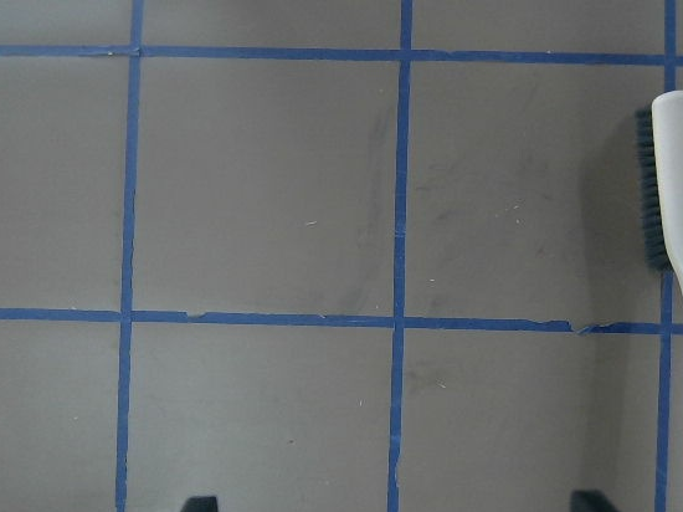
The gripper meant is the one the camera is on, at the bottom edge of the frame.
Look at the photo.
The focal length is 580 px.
gap between jaw tips and the brush handle seen at (678, 129) (centimetres)? The distance separating the brush handle seen at (678, 129) from the fingertips is 43.3 centimeters.
